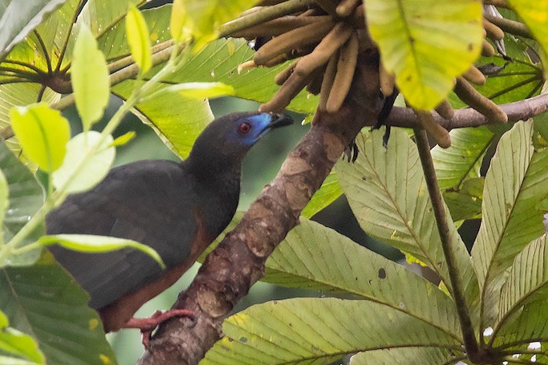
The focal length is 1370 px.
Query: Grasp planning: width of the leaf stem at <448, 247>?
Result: 1 centimetre
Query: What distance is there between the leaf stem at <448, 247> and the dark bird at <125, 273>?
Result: 41 centimetres
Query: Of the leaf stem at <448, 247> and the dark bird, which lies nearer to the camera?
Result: the leaf stem
